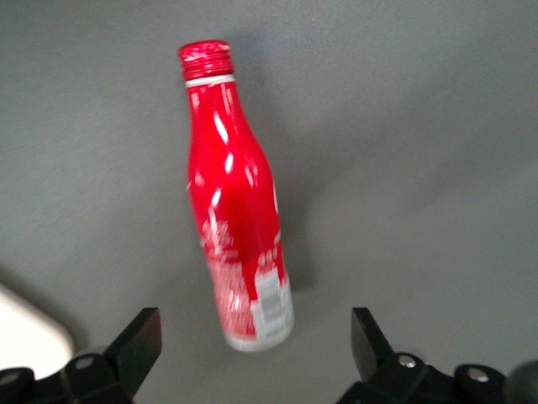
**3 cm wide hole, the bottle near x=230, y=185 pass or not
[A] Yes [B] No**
B

